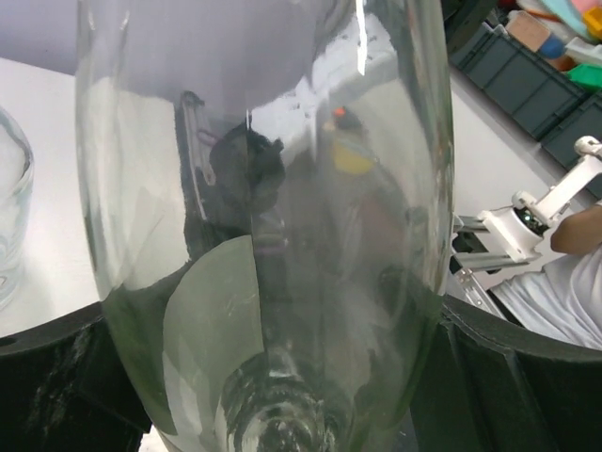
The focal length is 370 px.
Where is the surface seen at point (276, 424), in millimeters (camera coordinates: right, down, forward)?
(-5, 32, 60)

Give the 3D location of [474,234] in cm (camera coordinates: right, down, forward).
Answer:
(33.5, 0.7, 71.8)

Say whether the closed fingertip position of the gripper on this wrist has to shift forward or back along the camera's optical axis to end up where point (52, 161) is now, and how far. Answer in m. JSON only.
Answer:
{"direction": "forward", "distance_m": 0.239}

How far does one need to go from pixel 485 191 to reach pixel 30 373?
1.227m

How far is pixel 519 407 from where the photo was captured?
61mm

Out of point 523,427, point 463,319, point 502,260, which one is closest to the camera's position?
point 523,427

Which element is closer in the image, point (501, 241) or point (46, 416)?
point (46, 416)

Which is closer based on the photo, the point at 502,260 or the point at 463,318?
the point at 463,318

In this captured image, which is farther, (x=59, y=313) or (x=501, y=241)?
(x=501, y=241)

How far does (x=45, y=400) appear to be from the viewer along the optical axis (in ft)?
0.225

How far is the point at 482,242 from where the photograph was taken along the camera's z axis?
2.370 feet

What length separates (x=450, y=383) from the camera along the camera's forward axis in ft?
0.296

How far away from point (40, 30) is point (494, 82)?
1.045 metres

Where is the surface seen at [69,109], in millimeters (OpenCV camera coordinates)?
(-289, -149, 450)

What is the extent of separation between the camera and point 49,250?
1.069ft

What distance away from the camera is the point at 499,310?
72.8 centimetres

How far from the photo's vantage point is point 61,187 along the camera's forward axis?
0.374m

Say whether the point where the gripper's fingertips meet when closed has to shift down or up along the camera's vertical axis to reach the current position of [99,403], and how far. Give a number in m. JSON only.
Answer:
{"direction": "down", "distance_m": 0.022}

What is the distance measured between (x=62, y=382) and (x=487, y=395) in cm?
8.5

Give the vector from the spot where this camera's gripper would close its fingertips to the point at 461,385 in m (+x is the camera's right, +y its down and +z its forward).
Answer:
(0.042, 0.017, -0.066)

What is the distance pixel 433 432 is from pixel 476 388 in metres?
0.035

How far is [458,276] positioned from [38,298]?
0.620 m

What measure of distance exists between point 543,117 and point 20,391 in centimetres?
118.8

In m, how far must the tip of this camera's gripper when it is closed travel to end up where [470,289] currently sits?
0.611

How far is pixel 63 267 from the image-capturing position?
32.3 cm

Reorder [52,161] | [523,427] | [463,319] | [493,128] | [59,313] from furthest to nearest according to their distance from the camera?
1. [493,128]
2. [52,161]
3. [59,313]
4. [463,319]
5. [523,427]

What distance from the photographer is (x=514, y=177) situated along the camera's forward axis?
3.503ft
